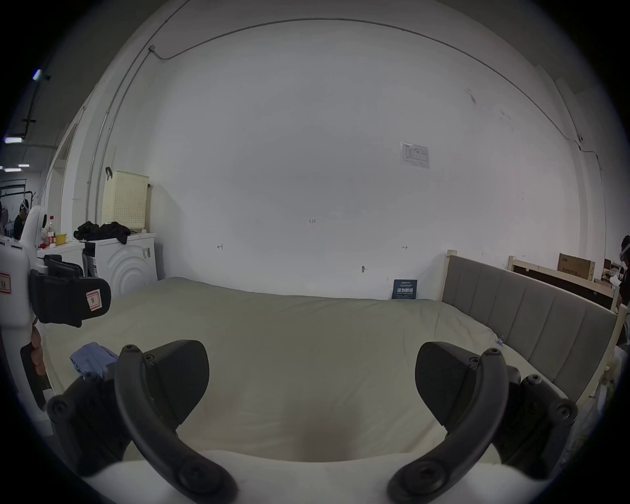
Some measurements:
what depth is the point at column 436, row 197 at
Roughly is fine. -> 1.06m.
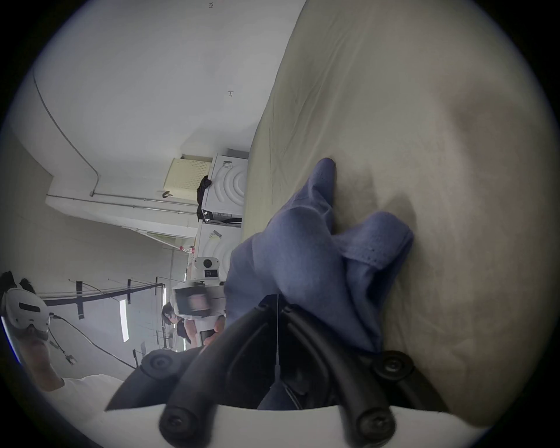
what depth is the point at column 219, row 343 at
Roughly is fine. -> 0.05m.
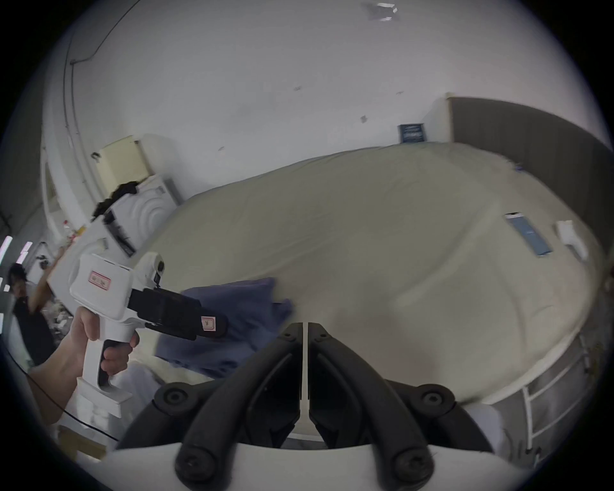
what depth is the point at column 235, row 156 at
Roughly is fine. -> 1.12m.
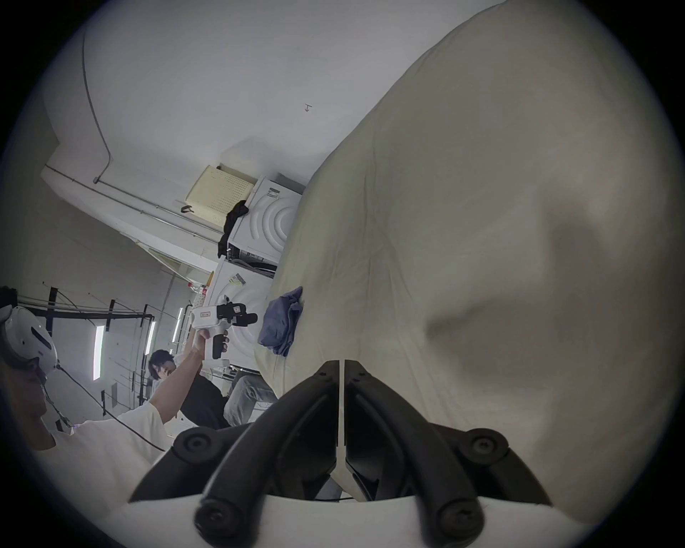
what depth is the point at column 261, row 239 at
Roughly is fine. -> 1.18m.
